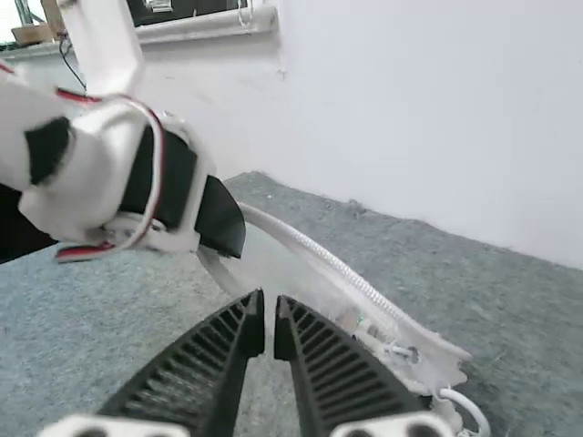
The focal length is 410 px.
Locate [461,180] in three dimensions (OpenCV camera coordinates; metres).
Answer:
(0.178, -0.042, 0.454)

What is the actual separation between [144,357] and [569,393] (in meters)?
0.314

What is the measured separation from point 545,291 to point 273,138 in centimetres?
44.5

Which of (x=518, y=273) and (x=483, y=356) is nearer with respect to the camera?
(x=483, y=356)

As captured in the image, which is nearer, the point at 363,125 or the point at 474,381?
the point at 474,381

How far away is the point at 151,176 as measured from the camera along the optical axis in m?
0.171

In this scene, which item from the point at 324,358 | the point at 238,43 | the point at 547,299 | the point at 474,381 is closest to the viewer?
the point at 324,358

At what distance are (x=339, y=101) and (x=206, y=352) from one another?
48.8cm

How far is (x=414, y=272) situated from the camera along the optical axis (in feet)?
1.317

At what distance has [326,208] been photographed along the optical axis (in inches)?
21.69

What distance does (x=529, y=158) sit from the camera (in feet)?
1.294

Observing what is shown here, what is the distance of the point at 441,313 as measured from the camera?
0.350 metres

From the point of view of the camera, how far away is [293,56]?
0.573 m

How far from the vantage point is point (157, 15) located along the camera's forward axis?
79.2cm

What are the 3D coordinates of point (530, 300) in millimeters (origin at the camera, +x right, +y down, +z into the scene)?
(199, 71, 355)

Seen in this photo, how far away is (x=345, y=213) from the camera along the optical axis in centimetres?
52.9

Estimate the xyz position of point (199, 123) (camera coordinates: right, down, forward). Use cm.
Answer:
(-20.0, -19.2, 82.3)

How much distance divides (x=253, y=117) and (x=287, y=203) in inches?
7.86

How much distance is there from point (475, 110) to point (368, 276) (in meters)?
0.200

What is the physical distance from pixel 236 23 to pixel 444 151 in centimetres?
36.9

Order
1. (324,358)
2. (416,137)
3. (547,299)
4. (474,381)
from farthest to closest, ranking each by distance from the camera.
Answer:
(416,137)
(547,299)
(474,381)
(324,358)

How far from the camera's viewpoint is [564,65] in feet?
1.140

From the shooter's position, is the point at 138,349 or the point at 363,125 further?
the point at 363,125
